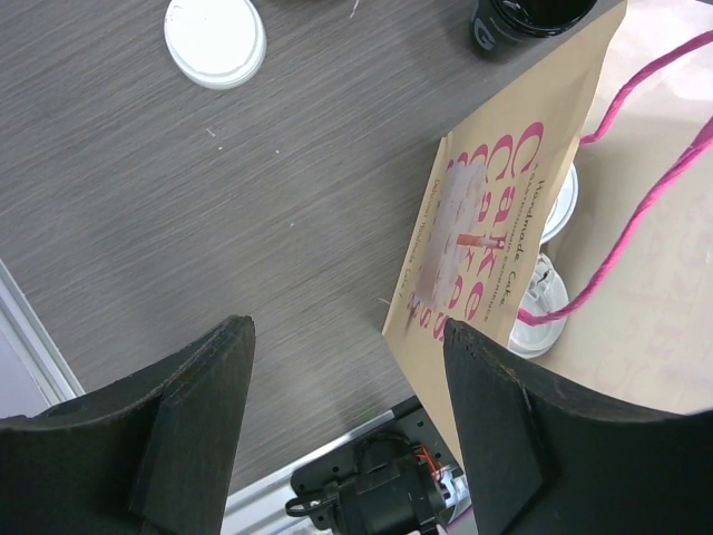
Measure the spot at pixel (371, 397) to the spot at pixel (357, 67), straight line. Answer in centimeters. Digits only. 33.4
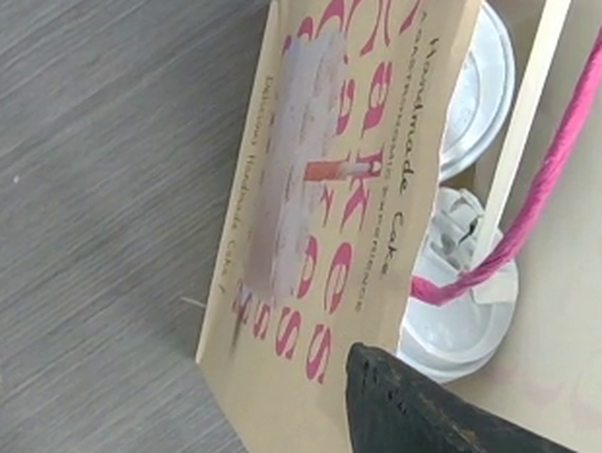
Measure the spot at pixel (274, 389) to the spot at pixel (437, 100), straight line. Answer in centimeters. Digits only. 12.5
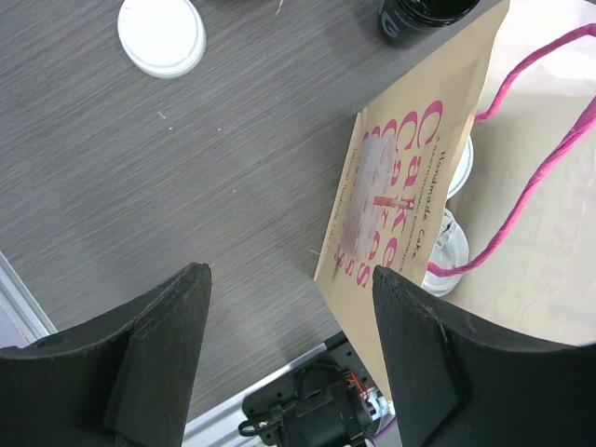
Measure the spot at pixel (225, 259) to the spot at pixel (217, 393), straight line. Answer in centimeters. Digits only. 17.1
